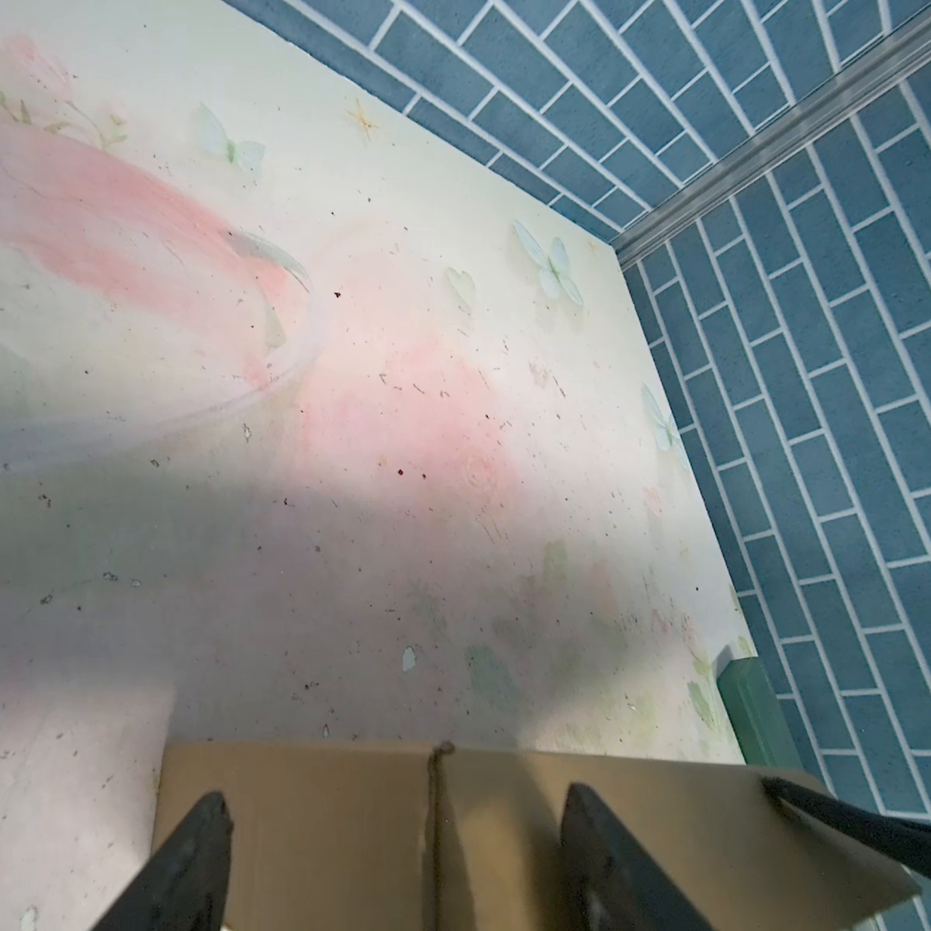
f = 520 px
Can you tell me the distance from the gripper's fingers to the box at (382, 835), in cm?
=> 0.7 centimetres.
